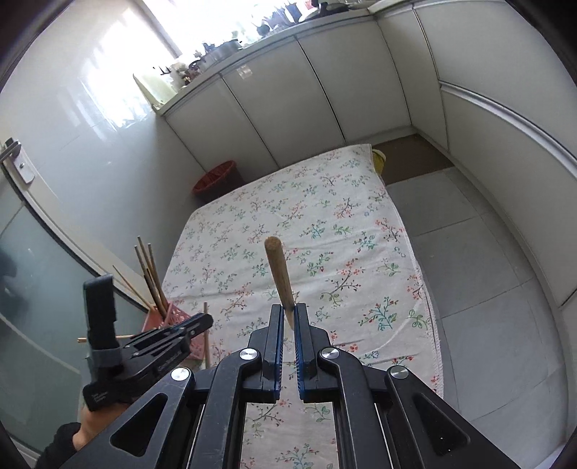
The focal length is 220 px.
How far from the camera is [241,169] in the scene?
118.7 cm

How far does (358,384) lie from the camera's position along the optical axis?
6.3 cm

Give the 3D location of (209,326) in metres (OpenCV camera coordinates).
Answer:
(-0.098, 0.088, 0.248)

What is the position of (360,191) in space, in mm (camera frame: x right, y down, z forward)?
(142, -126, 423)

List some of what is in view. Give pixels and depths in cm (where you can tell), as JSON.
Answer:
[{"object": "red waste bin", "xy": [214, 180]}, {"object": "pink basket", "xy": [169, 318], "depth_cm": 30.9}]

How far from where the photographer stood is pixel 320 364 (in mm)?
78

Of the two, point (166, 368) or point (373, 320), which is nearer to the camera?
point (166, 368)

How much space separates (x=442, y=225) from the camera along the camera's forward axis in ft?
2.044

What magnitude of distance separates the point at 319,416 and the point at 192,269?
1.498 ft

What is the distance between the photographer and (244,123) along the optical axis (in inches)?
38.63

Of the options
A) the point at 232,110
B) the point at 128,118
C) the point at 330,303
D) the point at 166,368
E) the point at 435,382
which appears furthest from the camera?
the point at 232,110

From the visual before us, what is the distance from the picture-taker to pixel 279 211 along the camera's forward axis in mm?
508

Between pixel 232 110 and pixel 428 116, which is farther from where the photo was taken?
pixel 232 110

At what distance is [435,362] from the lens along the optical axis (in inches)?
7.56

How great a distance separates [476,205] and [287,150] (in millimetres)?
943

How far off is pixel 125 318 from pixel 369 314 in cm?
60.0

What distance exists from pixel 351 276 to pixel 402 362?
150mm

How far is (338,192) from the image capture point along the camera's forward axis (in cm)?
45.2
